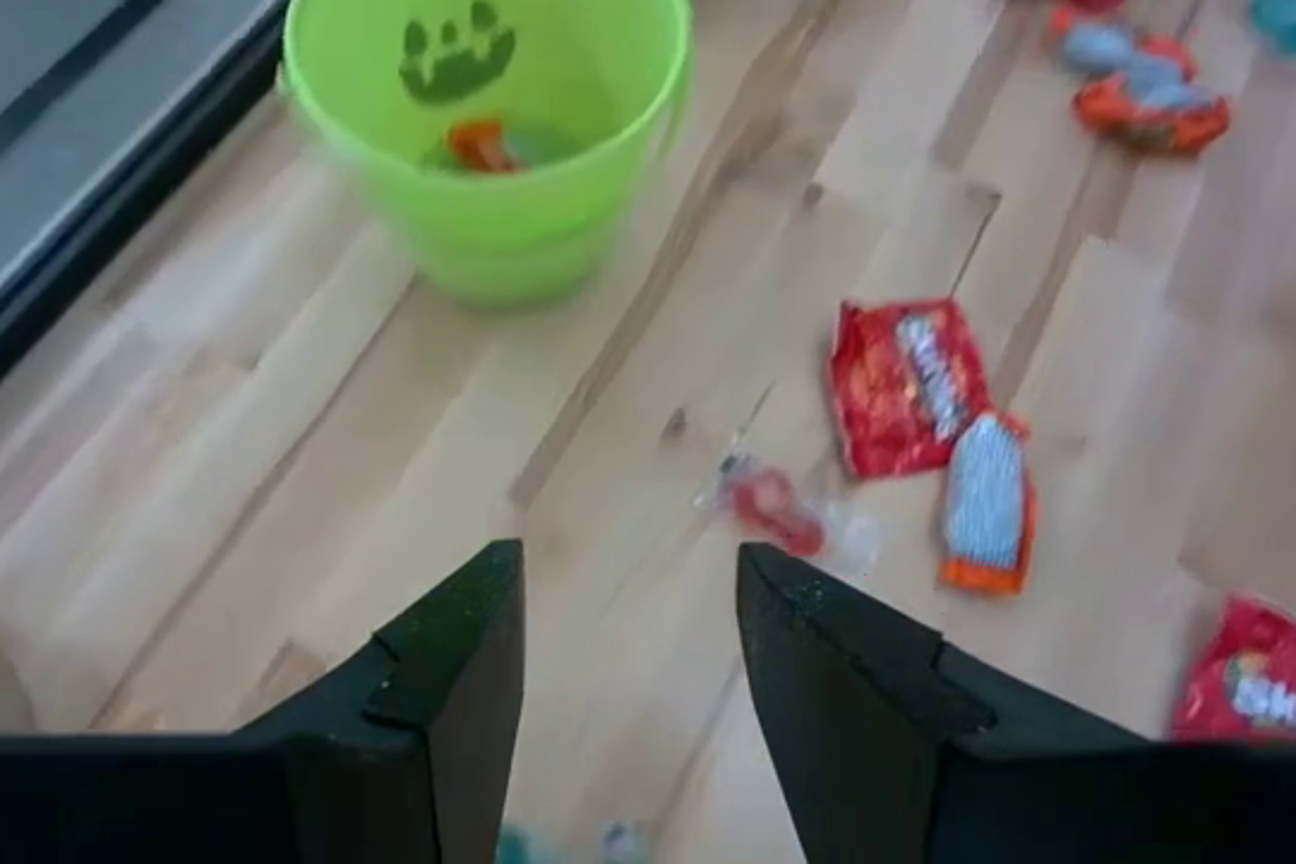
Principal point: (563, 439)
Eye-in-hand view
Please state where the green cup is relative to the camera as three numbers (x, y, z) in cm, using axes x right, y down, z forward.
-7.3, -17.0, 35.4
